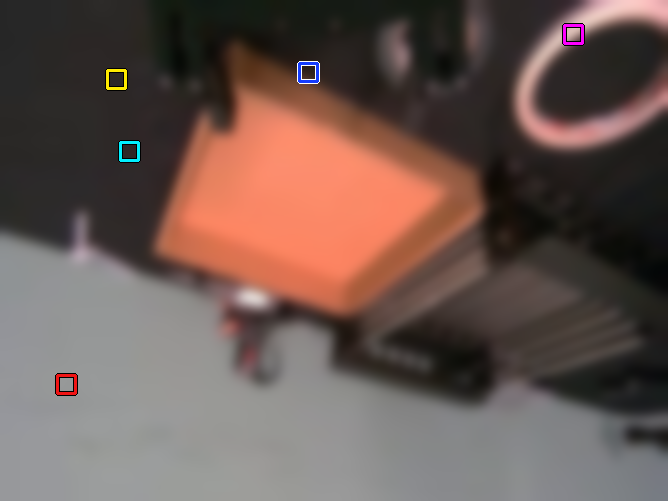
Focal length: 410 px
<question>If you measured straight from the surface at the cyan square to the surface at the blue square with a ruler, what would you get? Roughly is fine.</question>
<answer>~16 cm</answer>
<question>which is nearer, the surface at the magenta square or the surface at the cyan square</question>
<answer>the surface at the magenta square</answer>
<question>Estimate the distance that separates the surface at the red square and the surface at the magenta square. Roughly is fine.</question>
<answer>~48 cm</answer>
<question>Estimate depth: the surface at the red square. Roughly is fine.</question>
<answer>~38 cm</answer>
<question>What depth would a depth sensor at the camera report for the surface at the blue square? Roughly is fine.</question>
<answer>~26 cm</answer>
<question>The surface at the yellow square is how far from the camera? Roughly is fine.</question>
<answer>~27 cm</answer>
